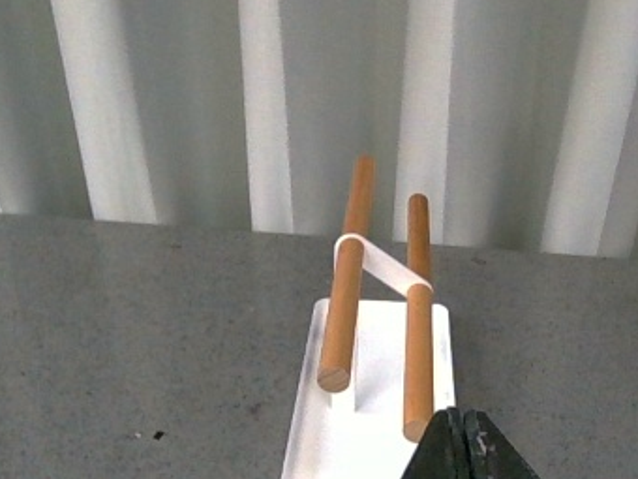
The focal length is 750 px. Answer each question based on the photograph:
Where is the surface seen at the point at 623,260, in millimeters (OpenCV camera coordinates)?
(295, 20, 704)

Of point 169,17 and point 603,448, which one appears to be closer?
point 603,448

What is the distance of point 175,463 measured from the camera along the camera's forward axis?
464mm

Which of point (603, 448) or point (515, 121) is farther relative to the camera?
point (515, 121)

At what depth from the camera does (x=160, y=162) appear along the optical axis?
723mm

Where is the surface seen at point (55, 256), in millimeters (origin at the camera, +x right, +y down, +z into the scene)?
(-238, 16, 702)

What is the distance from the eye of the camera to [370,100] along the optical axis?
0.678 metres

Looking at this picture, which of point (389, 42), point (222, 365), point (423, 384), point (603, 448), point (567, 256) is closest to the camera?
point (423, 384)

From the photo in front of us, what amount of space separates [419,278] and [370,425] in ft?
0.386

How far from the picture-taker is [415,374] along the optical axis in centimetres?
35.8

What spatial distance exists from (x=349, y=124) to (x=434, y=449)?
614 millimetres

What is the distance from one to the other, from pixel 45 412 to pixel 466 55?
1.363ft

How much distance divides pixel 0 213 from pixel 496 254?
495 millimetres

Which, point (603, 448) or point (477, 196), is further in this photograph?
point (477, 196)

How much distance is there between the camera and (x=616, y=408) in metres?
0.504

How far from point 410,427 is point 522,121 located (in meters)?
0.406

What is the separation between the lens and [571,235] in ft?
2.276

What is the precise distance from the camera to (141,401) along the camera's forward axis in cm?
51.7

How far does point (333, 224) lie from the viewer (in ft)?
2.400

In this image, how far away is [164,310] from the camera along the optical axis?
24.34 inches

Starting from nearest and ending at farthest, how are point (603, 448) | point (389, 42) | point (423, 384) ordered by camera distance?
point (423, 384), point (603, 448), point (389, 42)

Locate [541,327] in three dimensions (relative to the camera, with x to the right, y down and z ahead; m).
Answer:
(0.181, 0.072, 0.595)

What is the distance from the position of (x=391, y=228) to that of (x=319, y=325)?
170 millimetres
